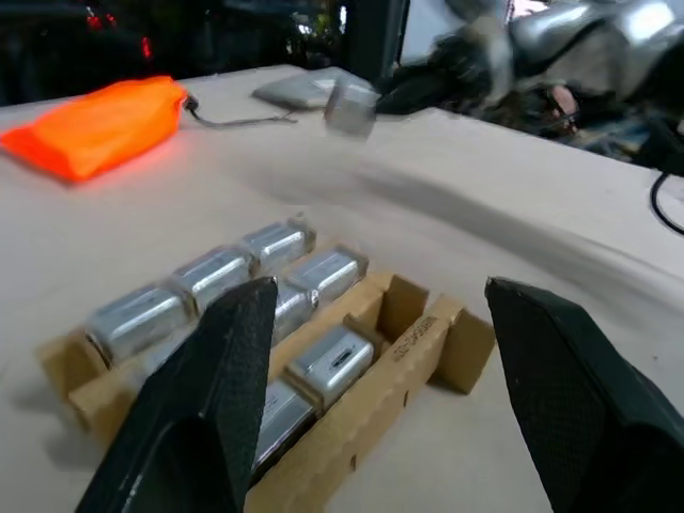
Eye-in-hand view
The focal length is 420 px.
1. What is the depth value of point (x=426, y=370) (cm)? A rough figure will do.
23cm
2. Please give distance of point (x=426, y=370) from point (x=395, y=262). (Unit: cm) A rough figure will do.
13cm
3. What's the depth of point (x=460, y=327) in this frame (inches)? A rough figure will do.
9in
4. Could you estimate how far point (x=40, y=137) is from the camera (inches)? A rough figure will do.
16in
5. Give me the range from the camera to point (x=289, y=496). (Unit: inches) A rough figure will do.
6in
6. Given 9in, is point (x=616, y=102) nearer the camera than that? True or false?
false
